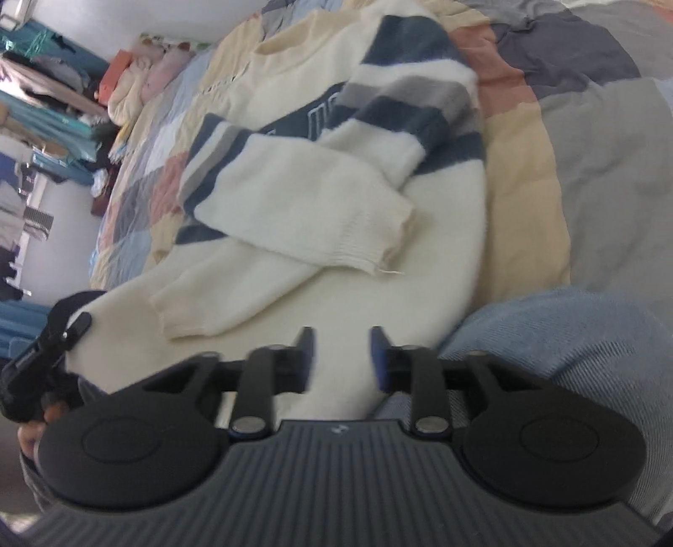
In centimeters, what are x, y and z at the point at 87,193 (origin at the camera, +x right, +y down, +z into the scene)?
(-221.3, -60.1, 200.8)

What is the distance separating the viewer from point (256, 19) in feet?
2.03

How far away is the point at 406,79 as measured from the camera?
9.69 inches

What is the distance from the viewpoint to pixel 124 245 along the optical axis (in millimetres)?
696

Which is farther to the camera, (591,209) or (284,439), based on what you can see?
(591,209)

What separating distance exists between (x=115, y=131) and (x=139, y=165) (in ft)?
4.78

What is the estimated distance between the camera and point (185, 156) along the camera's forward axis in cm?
58.6

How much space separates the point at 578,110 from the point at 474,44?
132 mm

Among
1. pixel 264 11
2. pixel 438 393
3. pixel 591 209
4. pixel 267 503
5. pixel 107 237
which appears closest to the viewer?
pixel 267 503

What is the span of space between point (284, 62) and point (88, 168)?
2396 mm

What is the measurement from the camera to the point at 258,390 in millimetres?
70

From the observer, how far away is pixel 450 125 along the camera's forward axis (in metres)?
0.23

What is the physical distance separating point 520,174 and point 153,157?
2.913 feet

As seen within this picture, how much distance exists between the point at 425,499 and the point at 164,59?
2.26m

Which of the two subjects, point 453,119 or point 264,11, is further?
point 264,11

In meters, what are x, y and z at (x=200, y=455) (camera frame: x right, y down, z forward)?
(-0.026, 0.035, 0.045)

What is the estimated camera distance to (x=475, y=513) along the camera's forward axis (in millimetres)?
33

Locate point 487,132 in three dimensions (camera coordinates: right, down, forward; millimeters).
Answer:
(128, -115, 239)

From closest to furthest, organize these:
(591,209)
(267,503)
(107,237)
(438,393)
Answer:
(267,503) → (438,393) → (591,209) → (107,237)

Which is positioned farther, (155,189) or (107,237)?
(107,237)

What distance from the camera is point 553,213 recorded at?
19.6cm

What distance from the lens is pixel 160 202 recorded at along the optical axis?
587mm

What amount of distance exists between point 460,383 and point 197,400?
0.236ft
